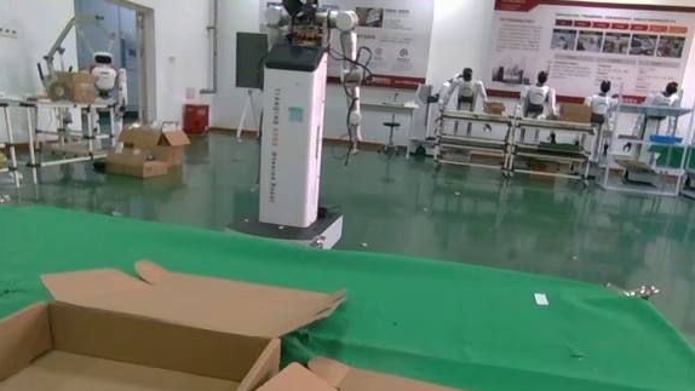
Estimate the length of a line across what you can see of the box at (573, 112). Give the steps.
Actual size ~ 37.9 cm
Opposite edges: (559, 110), (591, 115)
Apparent size = sqrt((591 - 559)**2 + (115 - 110)**2) = 32 px
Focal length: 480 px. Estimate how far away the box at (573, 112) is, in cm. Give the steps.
Distance = focal length * actual size / apparent size = 480 * 37.9 / 32 = 568.5 cm
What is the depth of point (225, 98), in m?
6.979
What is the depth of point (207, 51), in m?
6.873
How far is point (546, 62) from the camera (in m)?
6.152
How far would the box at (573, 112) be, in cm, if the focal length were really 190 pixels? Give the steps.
Distance = focal length * actual size / apparent size = 190 * 37.9 / 32 = 225.0 cm
